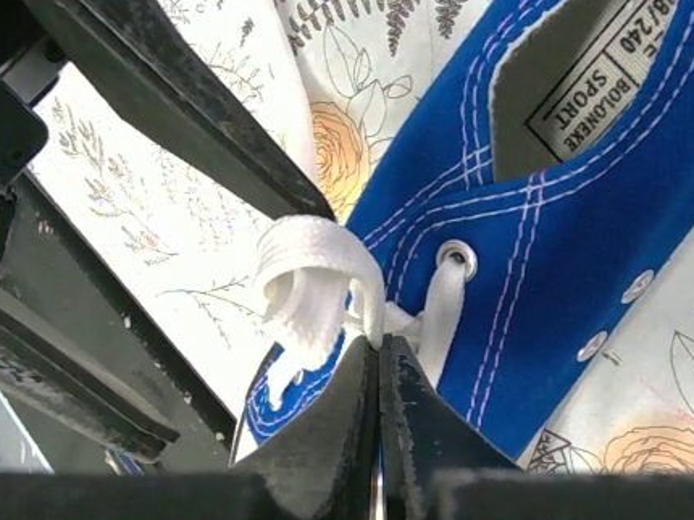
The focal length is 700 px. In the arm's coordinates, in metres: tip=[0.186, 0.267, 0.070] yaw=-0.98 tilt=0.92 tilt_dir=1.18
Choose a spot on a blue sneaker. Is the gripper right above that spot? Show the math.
Blue sneaker: at (678, 18)
Spot straight below the gripper: (519, 298)
Gap right in the picture ≈ 0.059 m
Gap up in the picture ≈ 0.061 m
Picture right, in the arm's axes = (cos(yaw), sin(yaw)) = (cos(-0.98), sin(-0.98)) = (0.557, -0.830)
Picture up, in the arm's axes = (-sin(yaw), cos(yaw)) = (0.830, 0.557)
Move = gap right × picture right + gap up × picture up = 0.059 × (0.557, -0.830) + 0.061 × (0.830, 0.557) = (0.083, -0.015) m
Target = tip + move = (0.186, 0.267) + (0.083, -0.015) = (0.269, 0.252) m
Distance to move = √(0.083² + (-0.015)²) = 0.084 m
Lined up (within 0.02 m)? 0.084 ≥ 0.02, so no
